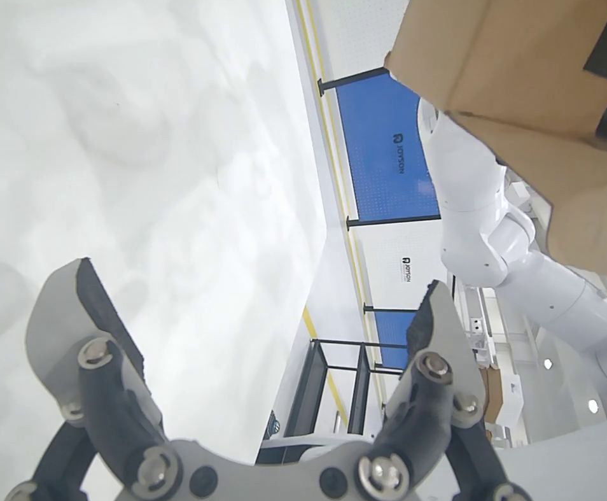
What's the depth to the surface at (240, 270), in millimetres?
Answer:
Looks like 331 millimetres.
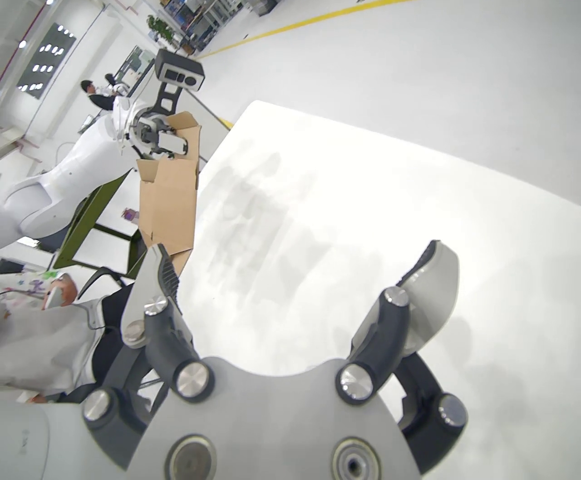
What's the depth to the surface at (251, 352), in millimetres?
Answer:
Looks like 324 millimetres.
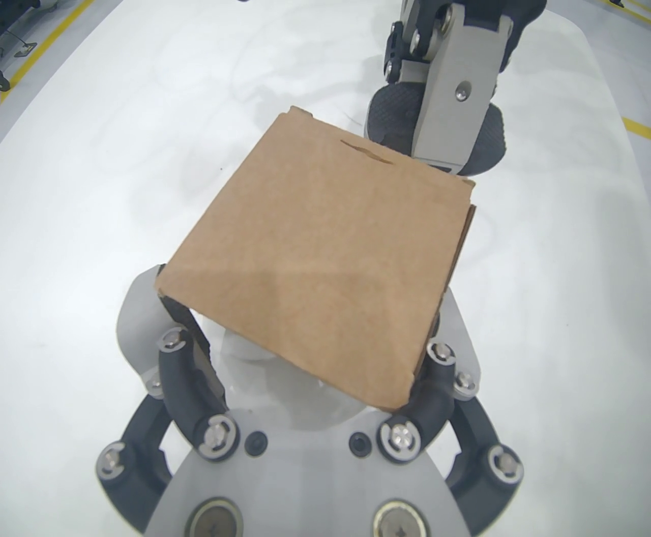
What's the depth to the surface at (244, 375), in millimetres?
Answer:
Looks like 137 millimetres.
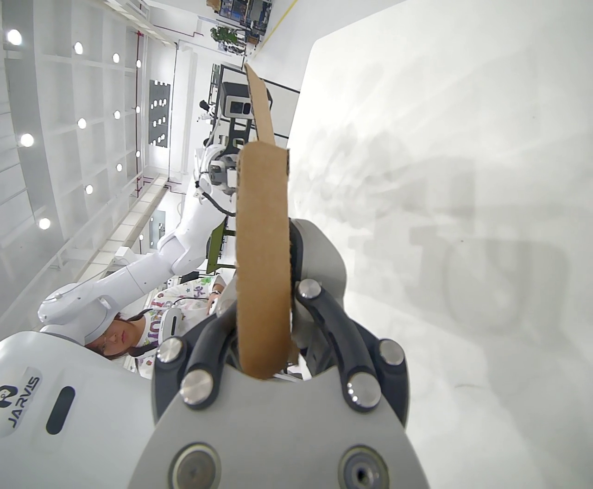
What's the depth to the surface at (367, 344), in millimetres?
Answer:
Looks like 72 millimetres.
